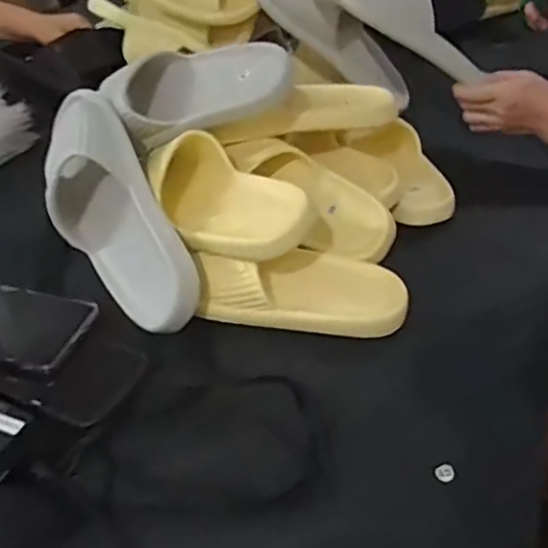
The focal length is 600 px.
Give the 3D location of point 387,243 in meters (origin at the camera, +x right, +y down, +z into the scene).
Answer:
(0.112, -0.030, 0.585)

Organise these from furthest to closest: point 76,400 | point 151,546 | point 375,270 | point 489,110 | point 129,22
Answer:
point 129,22 > point 489,110 > point 375,270 > point 76,400 > point 151,546

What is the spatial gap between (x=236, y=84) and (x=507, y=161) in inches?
15.22

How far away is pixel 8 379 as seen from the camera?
0.468 meters

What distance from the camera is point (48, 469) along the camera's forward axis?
1.371ft

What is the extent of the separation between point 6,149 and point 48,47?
24.7 cm

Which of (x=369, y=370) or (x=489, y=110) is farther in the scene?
(x=489, y=110)

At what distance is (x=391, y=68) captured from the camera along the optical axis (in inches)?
34.28

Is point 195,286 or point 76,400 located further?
point 195,286

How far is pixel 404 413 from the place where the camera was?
18.47 inches

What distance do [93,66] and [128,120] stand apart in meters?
0.338

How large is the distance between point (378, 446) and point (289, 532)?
88 mm

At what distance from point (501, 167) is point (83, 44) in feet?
2.107

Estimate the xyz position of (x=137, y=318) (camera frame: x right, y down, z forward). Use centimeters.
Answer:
(-12.0, 3.9, 53.0)

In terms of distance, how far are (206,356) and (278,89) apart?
26.8 centimetres

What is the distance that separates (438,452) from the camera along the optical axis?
0.447 meters

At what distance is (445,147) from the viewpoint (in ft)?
2.627

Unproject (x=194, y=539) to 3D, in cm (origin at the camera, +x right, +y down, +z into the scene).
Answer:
(-5.2, 17.3, 39.7)

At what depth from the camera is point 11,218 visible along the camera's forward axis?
0.664m

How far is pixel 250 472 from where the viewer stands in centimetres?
42.7

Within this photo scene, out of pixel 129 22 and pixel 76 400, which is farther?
pixel 129 22

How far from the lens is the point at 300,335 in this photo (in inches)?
20.49

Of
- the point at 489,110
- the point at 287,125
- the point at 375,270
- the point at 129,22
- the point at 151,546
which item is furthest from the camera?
the point at 129,22
